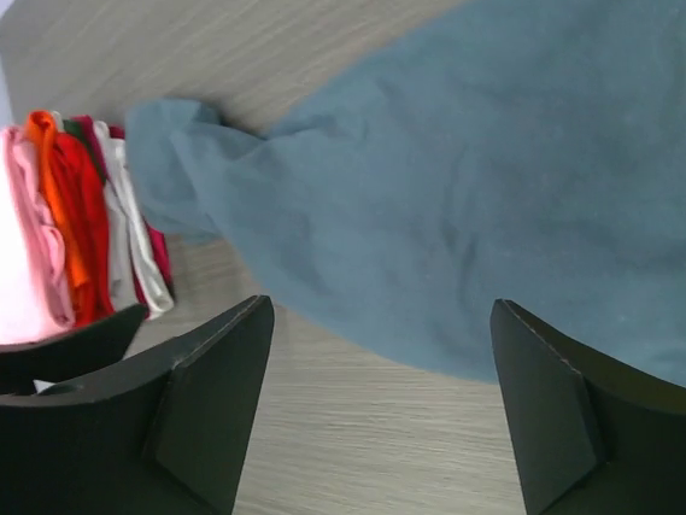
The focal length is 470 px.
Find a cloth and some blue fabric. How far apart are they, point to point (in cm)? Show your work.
Cloth: pixel (36, 306), depth ≈ 42.5 cm
Blue fabric: pixel (556, 150), depth ≈ 27.0 cm
Gap in the image plane ≈ 43.1 cm
Depth gap = 42.5 - 27.0 = 15.5 cm
Total distance = √(gap in the image plane² + depth gap²) = √(43.1² + 15.5²) = 45.8 cm
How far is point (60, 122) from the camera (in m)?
0.477
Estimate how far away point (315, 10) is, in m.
0.356
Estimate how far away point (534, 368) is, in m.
0.105
